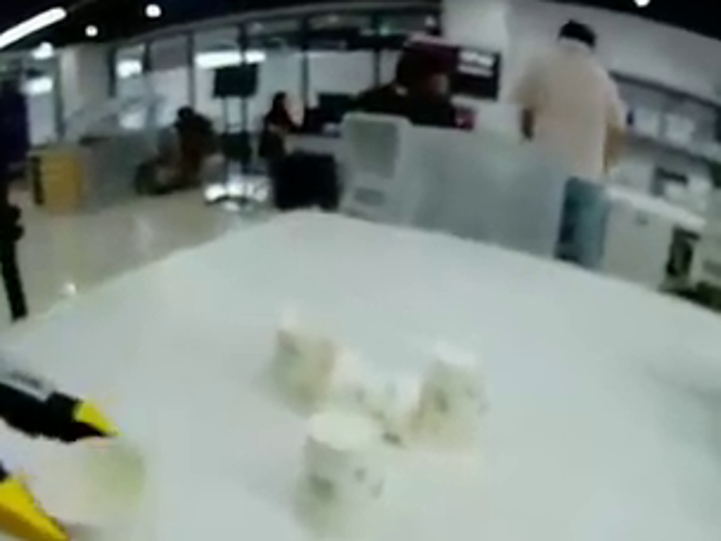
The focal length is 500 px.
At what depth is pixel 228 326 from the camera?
65.8 cm

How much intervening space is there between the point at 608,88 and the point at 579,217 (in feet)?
2.242

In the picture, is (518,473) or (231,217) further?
(231,217)

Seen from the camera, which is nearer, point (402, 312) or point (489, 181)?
point (402, 312)

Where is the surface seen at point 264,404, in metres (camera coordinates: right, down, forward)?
(-0.096, 0.135, 0.488)

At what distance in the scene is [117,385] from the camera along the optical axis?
49.5 centimetres

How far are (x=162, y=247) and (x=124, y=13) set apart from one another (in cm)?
351.9

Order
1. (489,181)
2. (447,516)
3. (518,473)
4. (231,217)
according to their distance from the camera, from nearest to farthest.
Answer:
(447,516)
(518,473)
(489,181)
(231,217)

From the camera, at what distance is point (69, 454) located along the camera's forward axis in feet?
0.776

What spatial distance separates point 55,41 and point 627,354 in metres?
6.188

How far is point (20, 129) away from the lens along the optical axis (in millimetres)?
4574

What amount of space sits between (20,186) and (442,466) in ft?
19.810

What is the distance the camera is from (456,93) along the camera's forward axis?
9.802 ft

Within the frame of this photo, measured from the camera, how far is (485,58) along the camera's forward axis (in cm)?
296.9

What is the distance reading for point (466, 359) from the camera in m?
0.447

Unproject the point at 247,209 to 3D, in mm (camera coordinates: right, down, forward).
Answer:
(-1074, -607, 4832)

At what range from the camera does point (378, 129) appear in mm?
2266

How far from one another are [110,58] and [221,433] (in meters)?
5.890

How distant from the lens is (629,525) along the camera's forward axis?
0.359 metres

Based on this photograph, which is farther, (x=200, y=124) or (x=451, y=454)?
(x=200, y=124)

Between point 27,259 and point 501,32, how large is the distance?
4895 mm

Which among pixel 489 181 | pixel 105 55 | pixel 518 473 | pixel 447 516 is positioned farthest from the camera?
pixel 105 55

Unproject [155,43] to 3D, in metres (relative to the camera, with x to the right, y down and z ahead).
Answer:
(-2.163, -2.730, 5.075)
